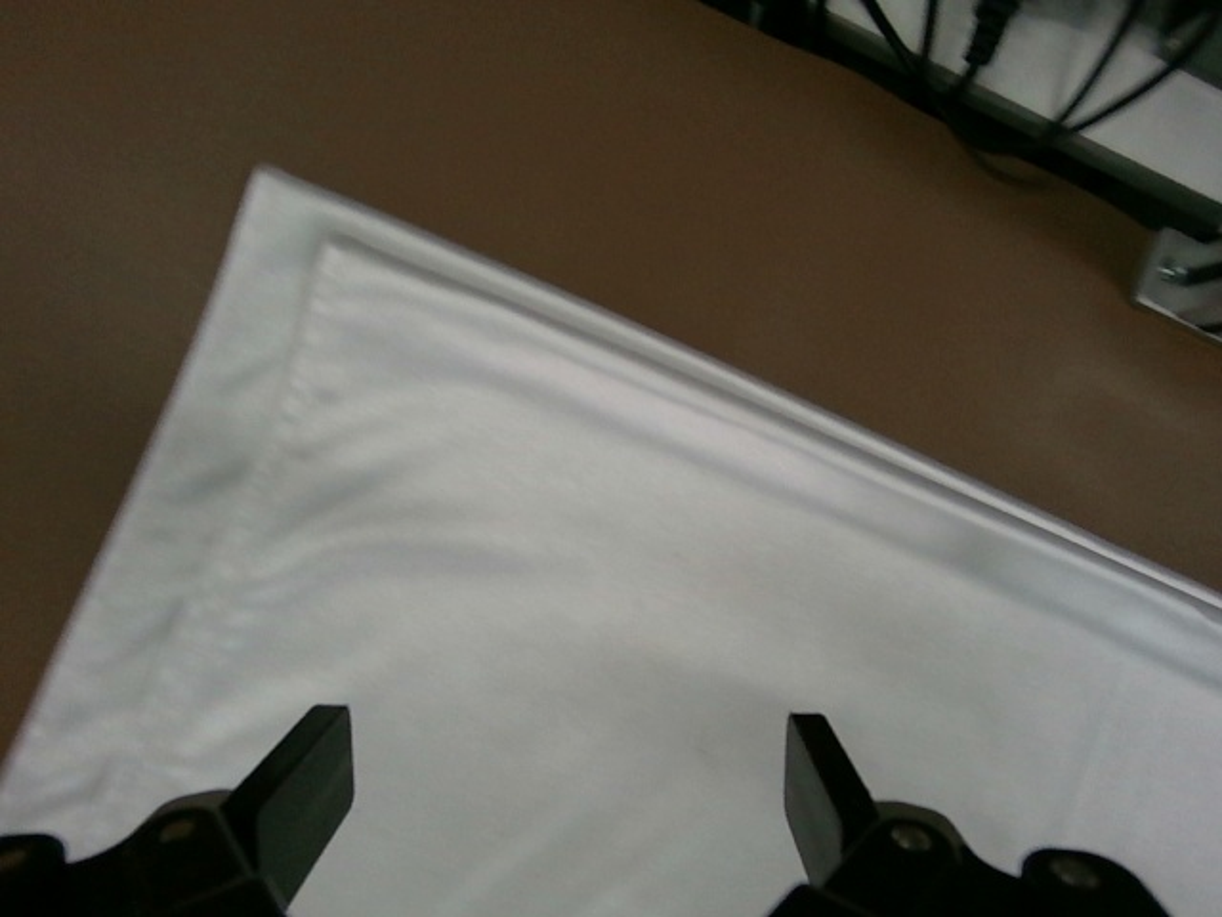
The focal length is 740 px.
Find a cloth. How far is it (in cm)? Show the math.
Location: (629, 614)
Endpoints: (107, 543), (1100, 543)
Apparent size = 1100 - 107 = 993 px
Physical size ~ 47.4 cm
Distance from the camera = focal length * physical size / apparent size = 740 * 47.4 / 993 = 35.3 cm
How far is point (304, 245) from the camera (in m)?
0.326
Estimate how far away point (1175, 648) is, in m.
0.380
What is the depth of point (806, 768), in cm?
13.4
